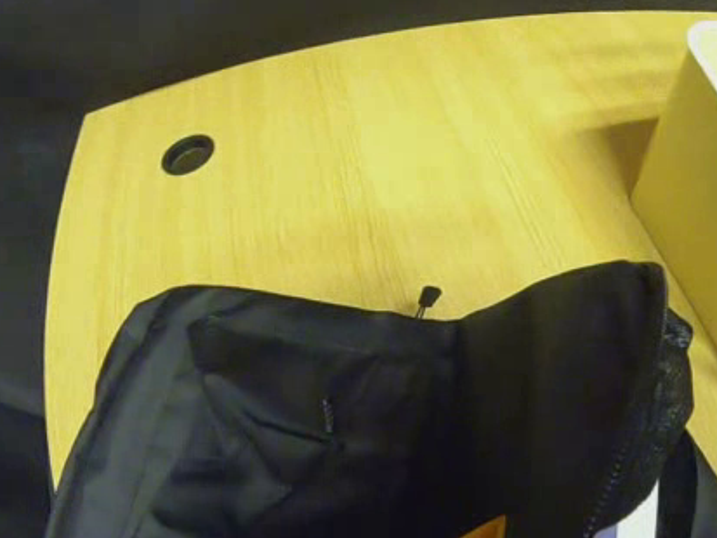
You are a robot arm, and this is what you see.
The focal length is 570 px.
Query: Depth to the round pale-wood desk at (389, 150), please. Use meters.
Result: 0.522 meters
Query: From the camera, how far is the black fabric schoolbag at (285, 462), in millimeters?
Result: 321 millimeters
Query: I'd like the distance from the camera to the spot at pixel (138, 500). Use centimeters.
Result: 30.7 centimeters
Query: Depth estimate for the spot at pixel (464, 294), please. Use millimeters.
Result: 422 millimeters
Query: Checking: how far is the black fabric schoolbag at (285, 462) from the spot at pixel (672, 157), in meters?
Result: 0.365 meters
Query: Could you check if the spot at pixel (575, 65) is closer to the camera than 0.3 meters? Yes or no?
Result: No
